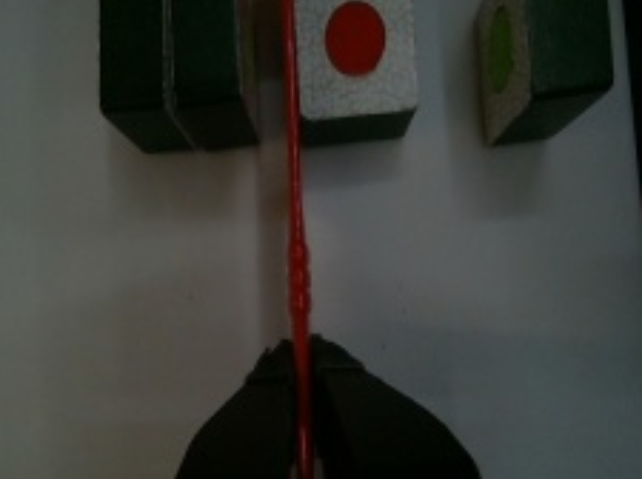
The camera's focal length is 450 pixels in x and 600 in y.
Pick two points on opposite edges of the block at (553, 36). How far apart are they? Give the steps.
Actual span ≈ 3.8 cm
Opposite edges: (477, 42), (608, 32)
Span in pixels = √((608 - 477)² + (42 - 32)²) = 131 px
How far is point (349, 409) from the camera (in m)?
0.092
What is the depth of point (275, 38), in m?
0.159
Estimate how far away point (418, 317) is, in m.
0.153
